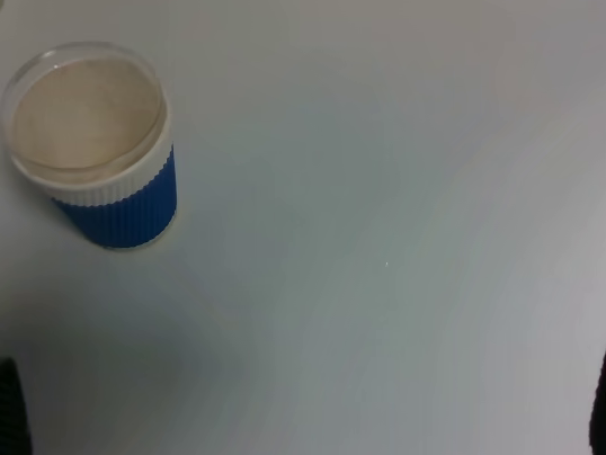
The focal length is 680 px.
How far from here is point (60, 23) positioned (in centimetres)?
46.5

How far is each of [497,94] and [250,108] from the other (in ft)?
0.523

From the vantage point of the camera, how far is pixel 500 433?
0.336 m

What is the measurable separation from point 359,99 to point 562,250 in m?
0.155

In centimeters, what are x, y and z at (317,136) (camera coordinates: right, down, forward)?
(0.9, -5.7, 42.5)

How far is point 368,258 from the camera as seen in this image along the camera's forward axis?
15.09 inches

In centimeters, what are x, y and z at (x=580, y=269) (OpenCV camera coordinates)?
(15.5, 2.4, 38.3)

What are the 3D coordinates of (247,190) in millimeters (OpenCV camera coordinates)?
(-33, -22, 405)

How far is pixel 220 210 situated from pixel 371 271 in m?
0.095

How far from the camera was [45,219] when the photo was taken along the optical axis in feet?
1.289

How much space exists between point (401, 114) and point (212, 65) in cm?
12.8

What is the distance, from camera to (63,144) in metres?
0.317

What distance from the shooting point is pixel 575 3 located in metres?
0.484

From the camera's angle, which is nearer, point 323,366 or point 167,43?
point 323,366

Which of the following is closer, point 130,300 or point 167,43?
point 130,300

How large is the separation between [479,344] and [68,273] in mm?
227

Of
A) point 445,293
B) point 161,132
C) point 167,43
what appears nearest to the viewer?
point 161,132

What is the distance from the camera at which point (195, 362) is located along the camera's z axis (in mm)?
352

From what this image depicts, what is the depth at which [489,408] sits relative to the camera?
342 mm

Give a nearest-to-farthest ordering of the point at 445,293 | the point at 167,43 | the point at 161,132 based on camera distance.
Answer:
the point at 161,132 → the point at 445,293 → the point at 167,43

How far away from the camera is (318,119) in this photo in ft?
1.417

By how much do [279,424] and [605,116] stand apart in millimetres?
282

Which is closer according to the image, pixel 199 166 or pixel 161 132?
pixel 161 132
